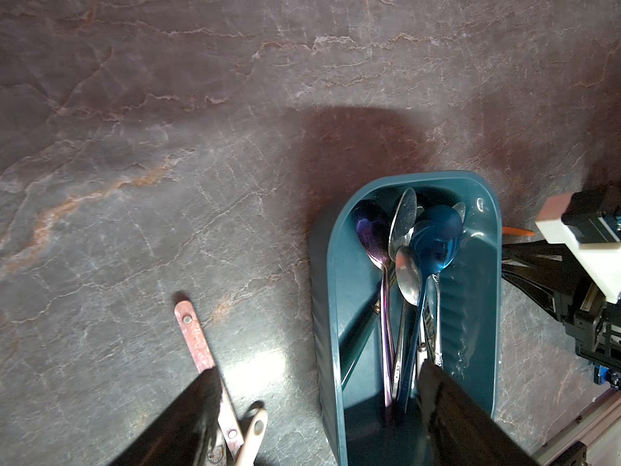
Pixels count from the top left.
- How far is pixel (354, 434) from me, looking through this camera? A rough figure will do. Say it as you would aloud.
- Two hundred forty-seven millimetres
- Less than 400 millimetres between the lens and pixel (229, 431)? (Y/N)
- Y
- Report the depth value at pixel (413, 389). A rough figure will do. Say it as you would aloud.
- Two hundred sixty-five millimetres
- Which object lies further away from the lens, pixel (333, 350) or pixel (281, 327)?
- Pixel (281, 327)
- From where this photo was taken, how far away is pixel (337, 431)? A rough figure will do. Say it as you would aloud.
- One hundred seventy-two millimetres
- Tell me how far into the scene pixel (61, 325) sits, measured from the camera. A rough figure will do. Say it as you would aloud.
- One hundred sixty-seven millimetres
